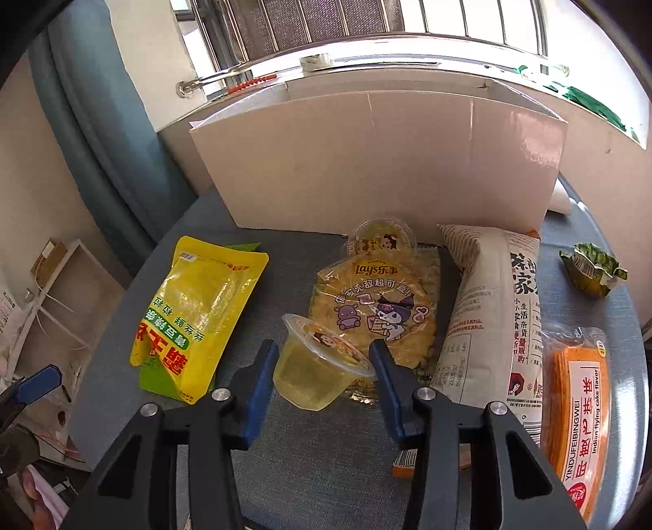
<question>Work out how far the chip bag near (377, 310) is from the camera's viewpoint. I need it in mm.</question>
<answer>~138 mm</answer>
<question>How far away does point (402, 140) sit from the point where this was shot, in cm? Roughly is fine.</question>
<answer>~14 cm</answer>
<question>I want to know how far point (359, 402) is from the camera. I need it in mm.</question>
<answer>~124 mm</answer>
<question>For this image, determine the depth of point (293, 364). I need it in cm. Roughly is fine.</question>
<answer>~10 cm</answer>
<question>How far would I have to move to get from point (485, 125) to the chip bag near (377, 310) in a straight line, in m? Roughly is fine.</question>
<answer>~0.13 m</answer>
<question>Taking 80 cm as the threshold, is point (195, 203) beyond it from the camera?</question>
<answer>no</answer>
